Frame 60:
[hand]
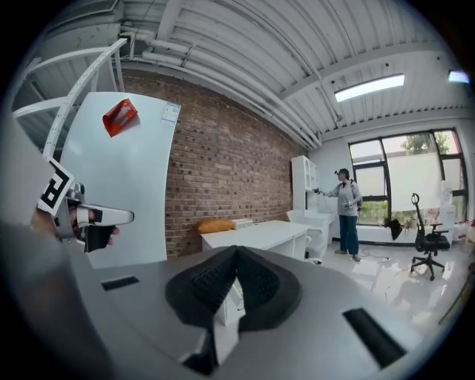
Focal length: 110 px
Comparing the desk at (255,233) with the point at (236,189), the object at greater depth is the point at (236,189).
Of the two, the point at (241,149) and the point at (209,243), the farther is the point at (241,149).
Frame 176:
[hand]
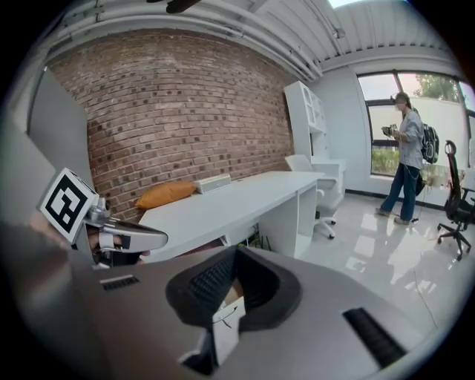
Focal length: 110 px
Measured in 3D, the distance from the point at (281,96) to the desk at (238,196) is one hundred seventy centimetres.
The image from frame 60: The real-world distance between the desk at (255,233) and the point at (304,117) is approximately two hundred seventy-three centimetres.
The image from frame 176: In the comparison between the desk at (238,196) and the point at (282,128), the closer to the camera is the desk at (238,196).
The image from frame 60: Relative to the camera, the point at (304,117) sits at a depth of two hundred nine centimetres.
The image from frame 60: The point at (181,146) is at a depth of ninety-nine centimetres.
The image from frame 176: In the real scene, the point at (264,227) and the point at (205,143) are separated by ninety-two centimetres, point to point.
